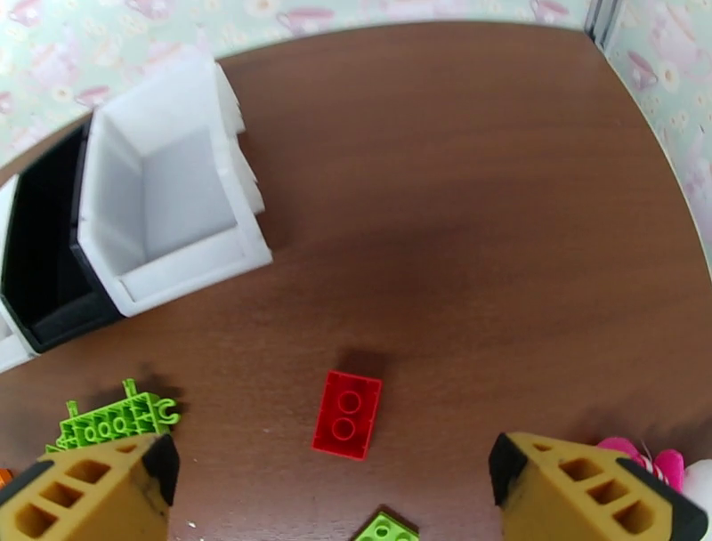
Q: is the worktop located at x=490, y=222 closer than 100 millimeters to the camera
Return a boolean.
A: False
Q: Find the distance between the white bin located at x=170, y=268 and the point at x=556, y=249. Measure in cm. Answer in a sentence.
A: The segment joining the white bin located at x=170, y=268 and the point at x=556, y=249 has a length of 26.5 centimeters.
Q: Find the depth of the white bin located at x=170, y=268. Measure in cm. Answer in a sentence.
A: Measured from the camera, the white bin located at x=170, y=268 is 22.4 centimeters away.
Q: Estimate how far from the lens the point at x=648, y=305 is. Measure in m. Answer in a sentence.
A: In camera coordinates, the point at x=648, y=305 has a depth of 0.207 meters.
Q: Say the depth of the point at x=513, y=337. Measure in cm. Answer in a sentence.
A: The estimated depth of the point at x=513, y=337 from the camera is 21.9 centimeters.
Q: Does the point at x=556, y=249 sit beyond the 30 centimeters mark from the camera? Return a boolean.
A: False
